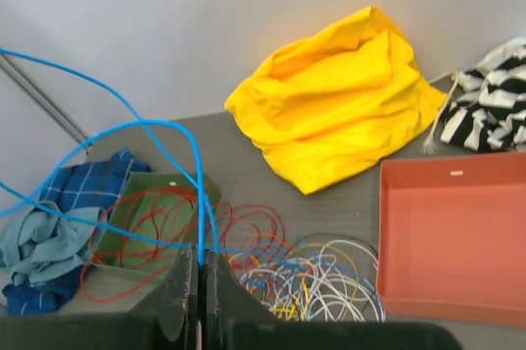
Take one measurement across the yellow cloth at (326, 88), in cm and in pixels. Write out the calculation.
Actual span ~ 22.5 cm
Opposite edges: (294, 42), (377, 161)
Apparent span = sqrt((377 - 294)**2 + (161 - 42)**2) = 145 px
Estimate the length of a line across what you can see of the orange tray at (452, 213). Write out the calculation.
Actual span ~ 20.3 cm
Opposite edges: (451, 158), (451, 319)
Apparent span = 319 - 158 = 161 px
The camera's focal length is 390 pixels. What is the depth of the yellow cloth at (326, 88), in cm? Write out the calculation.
Depth = focal length * actual span / apparent span = 390 * 22.5 / 145 = 60.5 cm
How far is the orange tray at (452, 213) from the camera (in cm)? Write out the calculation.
Depth = focal length * actual span / apparent span = 390 * 20.3 / 161 = 49.2 cm
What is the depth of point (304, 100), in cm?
60.1
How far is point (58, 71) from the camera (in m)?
0.858
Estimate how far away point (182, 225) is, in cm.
71.7
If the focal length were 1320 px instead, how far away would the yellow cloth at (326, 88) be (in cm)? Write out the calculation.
Depth = focal length * actual span / apparent span = 1320 * 22.5 / 145 = 204.8 cm
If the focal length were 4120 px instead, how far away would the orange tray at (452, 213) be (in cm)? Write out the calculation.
Depth = focal length * actual span / apparent span = 4120 * 20.3 / 161 = 519.5 cm
